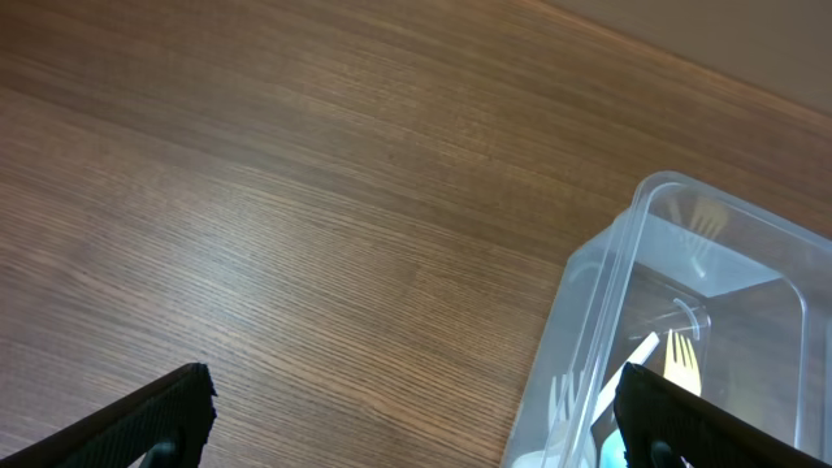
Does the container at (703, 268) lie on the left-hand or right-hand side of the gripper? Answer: Right.
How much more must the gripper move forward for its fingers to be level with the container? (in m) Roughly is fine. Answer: 0.17 m.
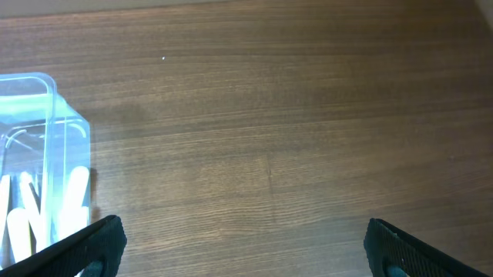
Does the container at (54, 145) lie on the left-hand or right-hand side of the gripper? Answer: Left.
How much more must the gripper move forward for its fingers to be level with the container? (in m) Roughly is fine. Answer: 0.15 m.
